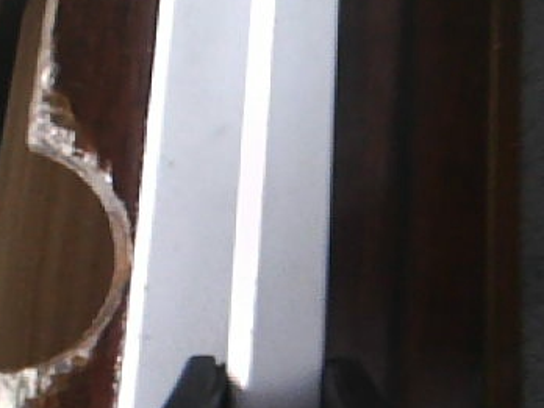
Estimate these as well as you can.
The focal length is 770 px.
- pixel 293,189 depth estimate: 0.106 m
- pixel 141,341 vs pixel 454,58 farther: pixel 454,58
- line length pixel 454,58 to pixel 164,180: 0.197 m
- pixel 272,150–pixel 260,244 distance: 0.013 m
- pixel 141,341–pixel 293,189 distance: 0.030 m
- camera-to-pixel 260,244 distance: 0.102 m
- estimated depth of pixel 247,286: 0.102 m
